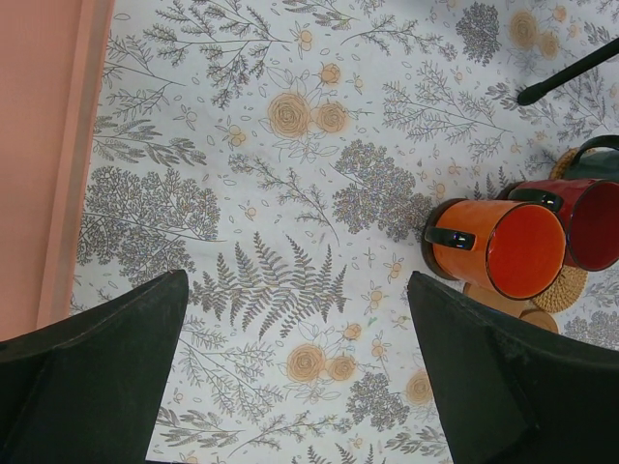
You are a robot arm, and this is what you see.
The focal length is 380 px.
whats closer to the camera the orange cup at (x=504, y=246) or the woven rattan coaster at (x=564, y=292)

In the depth comparison of the orange cup at (x=504, y=246) and the woven rattan coaster at (x=564, y=292), the closer one is the orange cup.

